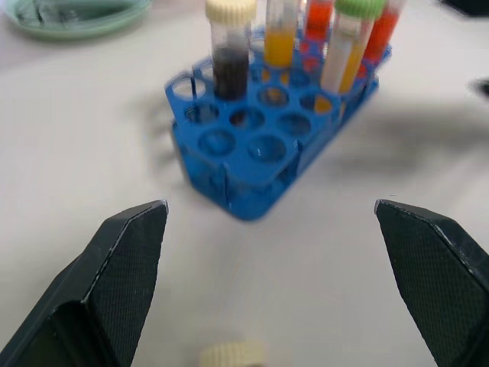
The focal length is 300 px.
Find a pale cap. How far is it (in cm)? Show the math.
Location: (232, 355)
Edges: (200, 354), (264, 354)
Size in pixels = 264 - 200 = 64 px
Real size ≈ 3.5 cm
Depth = focal length × real size / size in pixels = 300 × 3.5 / 64 = 16.4 cm
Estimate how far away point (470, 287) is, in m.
0.061
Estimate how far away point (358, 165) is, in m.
0.271
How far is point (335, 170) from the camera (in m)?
0.266
